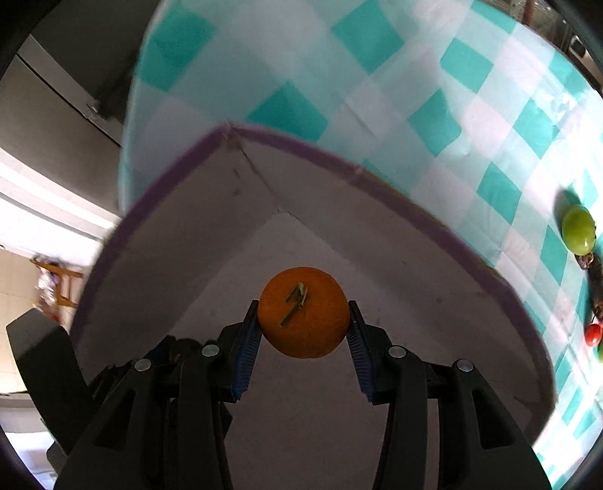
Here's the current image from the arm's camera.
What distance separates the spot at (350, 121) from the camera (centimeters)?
Approx. 16.5 cm.

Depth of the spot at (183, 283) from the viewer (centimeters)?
Approx. 18.7 cm.

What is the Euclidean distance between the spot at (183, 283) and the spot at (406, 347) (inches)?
Approx. 7.8 in.

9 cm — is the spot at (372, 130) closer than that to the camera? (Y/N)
N.

